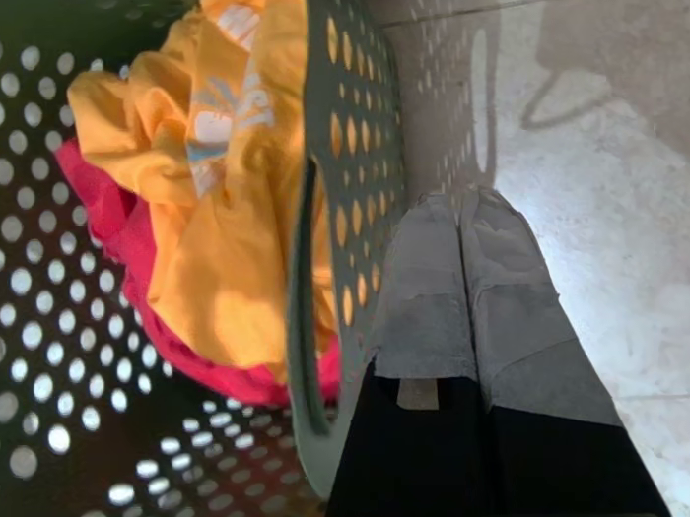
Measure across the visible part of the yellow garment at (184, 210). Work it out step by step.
True size ≈ 23.2 cm
Edges: (181, 337), (189, 13)
Apparent size = √((189 - 181)² + (337 - 13)²) = 324 px
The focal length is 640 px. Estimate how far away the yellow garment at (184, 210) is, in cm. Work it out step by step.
Distance from the camera = focal length · true size / apparent size = 640 · 23.2 / 324 = 45.8 cm
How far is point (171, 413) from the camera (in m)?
0.54
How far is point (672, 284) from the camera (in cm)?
52.0
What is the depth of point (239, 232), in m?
0.40
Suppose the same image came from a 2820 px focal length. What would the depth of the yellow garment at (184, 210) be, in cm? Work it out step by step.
Distance from the camera = focal length · true size / apparent size = 2820 · 23.2 / 324 = 201.9 cm
